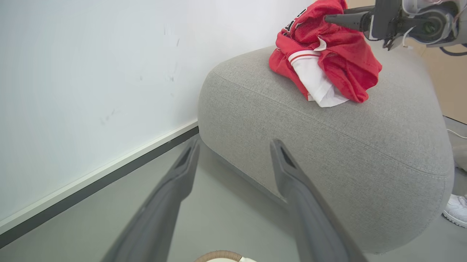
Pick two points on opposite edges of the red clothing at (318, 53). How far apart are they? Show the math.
True size ≈ 18.7 cm
Edge pixels: (297, 15), (345, 102)
Apparent size = √((345 − 297)² + (102 − 15)²) = 99 px
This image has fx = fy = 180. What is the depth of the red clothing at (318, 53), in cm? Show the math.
Distance from the camera = focal length × true size ÷ apparent size = 180 × 18.7 ÷ 99 = 34.0 cm
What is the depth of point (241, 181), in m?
0.560
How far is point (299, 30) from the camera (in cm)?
34.5
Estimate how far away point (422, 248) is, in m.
0.456
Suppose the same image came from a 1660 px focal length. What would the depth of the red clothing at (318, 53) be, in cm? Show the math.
Distance from the camera = focal length × true size ÷ apparent size = 1660 × 18.7 ÷ 99 = 313.6 cm
